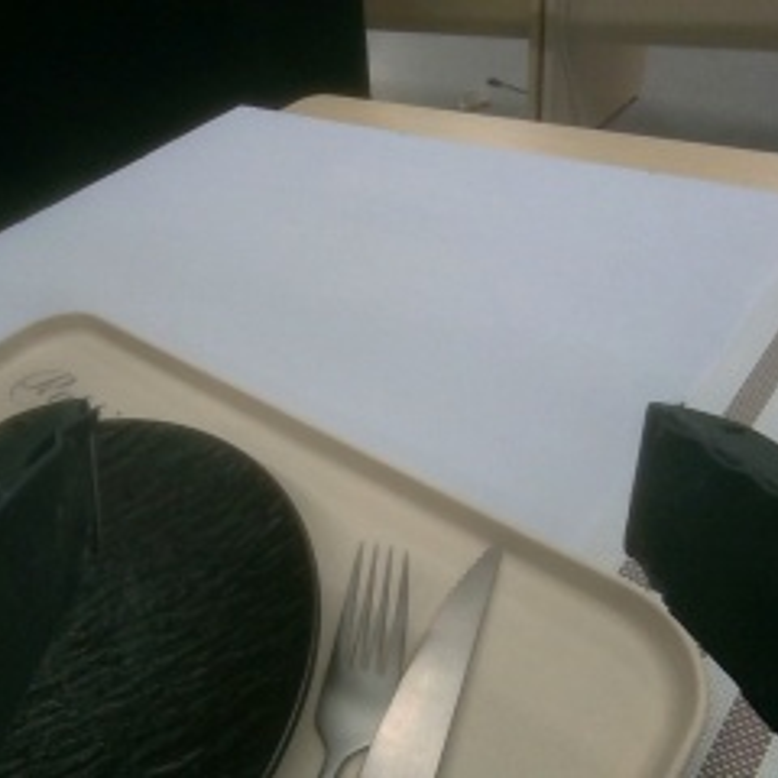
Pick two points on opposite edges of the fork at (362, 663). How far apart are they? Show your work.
True size ≈ 2.3 cm
Edges: (330, 656), (399, 673)
Size in pixels = √((399 - 330)² + (673 - 656)²) = 71 px
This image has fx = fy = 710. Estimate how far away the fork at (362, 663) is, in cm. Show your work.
Distance from the camera = focal length · true size / size in pixels = 710 · 2.3 / 71 = 23.0 cm
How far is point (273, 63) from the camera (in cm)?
131.9
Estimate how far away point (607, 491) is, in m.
0.273
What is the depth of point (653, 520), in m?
0.093
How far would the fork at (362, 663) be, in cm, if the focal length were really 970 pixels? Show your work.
Distance from the camera = focal length · true size / size in pixels = 970 · 2.3 / 71 = 31.4 cm
